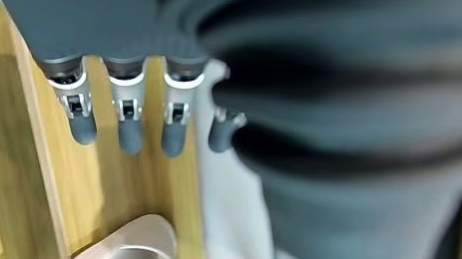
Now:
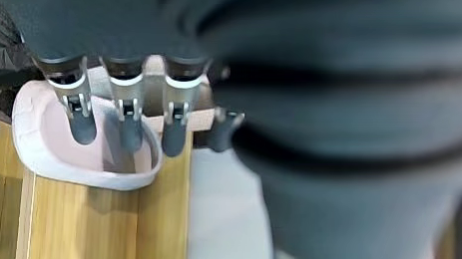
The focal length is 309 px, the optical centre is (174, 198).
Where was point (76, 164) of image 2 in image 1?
hidden
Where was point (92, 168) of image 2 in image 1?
hidden
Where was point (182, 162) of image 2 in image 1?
out of view
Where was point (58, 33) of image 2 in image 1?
on the gripper
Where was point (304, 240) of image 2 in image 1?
on the gripper
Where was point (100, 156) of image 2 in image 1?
out of view
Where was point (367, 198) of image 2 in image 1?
on the gripper
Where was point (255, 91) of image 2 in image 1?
on the gripper
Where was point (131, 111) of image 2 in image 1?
on the gripper
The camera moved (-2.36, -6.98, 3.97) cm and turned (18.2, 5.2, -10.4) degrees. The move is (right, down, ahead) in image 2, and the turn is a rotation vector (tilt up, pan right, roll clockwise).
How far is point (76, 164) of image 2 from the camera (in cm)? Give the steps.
In image 1: hidden, so can't triangulate
Depth ≈ 26.6 cm
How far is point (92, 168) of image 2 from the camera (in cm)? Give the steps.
In image 1: hidden, so can't triangulate
Depth ≈ 28.4 cm
